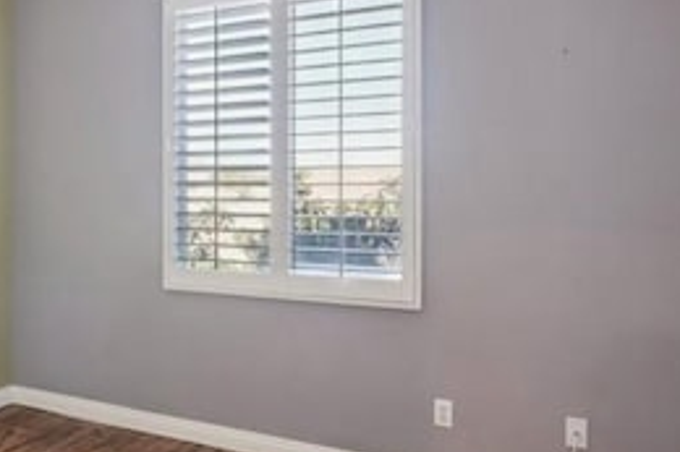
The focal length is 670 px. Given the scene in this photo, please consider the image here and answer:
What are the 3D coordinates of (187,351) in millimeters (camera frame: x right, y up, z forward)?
(-810, -660, 3463)

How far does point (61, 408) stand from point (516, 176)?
2678mm

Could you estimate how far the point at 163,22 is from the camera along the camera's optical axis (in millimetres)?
3427

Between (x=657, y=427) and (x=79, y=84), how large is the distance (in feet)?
10.1

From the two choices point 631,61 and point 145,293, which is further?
point 145,293

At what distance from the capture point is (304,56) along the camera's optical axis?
3210mm

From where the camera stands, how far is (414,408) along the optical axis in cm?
317

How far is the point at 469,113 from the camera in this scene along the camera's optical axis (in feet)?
10.1

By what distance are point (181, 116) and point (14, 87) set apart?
3.81 feet

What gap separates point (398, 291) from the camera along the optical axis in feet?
10.3

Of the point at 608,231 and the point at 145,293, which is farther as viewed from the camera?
the point at 145,293

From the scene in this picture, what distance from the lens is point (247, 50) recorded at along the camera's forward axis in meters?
3.30

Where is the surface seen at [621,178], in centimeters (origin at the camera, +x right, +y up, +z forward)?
(100, 19, 295)

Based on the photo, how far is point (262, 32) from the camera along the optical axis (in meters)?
3.28

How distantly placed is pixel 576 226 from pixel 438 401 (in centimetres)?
91

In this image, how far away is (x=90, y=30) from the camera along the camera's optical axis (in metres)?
3.54

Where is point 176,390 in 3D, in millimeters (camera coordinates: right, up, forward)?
(-872, -874, 3486)

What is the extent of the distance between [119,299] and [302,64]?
5.24ft

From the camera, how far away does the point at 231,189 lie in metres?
3.36

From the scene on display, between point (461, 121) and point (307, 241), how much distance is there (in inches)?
33.5
